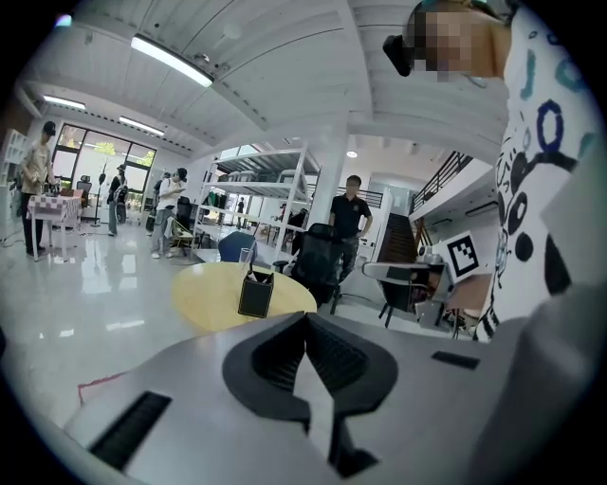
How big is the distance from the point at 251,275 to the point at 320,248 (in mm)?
1289

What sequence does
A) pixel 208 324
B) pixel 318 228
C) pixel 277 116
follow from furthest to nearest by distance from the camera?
pixel 277 116 > pixel 318 228 > pixel 208 324

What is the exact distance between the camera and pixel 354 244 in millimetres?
1761

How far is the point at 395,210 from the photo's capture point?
6533mm

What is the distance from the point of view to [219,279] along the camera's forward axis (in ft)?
1.917

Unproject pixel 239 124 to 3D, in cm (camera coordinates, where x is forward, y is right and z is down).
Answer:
(245.9, -140.1, -257.2)

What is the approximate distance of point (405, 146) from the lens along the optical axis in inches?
214.39

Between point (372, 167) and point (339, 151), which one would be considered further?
point (372, 167)

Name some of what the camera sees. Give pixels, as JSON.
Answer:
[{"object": "inner faces", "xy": [305, 332]}]

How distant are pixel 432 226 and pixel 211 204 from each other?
368.27 inches

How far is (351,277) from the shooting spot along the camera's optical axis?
1.381 m

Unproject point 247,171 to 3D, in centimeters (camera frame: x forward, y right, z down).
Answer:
(191.6, -83.5, -103.7)

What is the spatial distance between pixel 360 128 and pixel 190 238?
3.321 meters

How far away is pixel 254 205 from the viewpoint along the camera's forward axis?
7968mm

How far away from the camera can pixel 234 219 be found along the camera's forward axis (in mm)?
7279

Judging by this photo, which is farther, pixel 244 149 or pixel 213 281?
pixel 244 149

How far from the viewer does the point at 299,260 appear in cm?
171.6

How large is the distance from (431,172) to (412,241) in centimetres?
442.4
